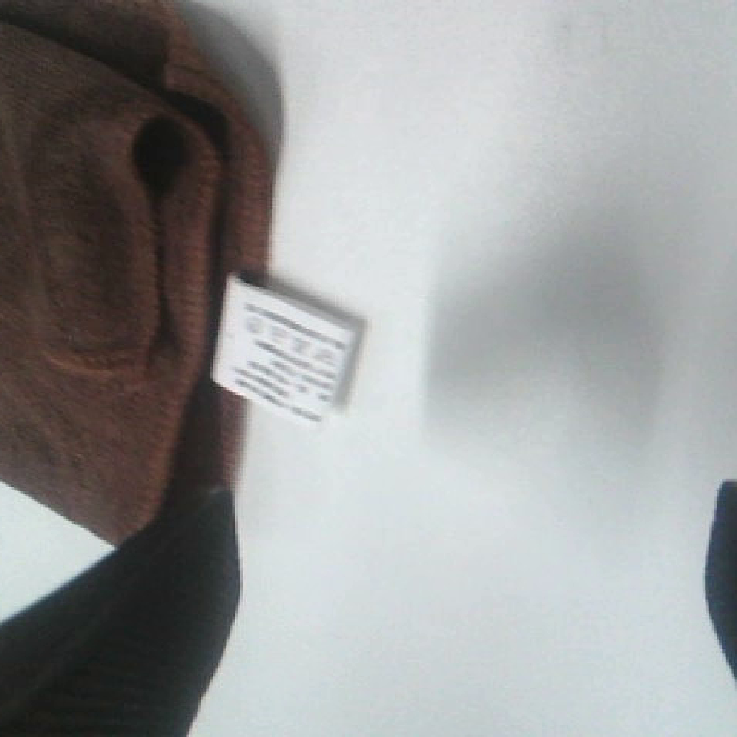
### Where is the towel seen at column 125, row 172 left-right relative to the gripper fingers, and how far? Tell me briefly.
From here, 70 mm to the left.

### Would the gripper still be short of the towel seen at column 125, row 172 after advancing 26 mm in the direction it points? Return a boolean.
True

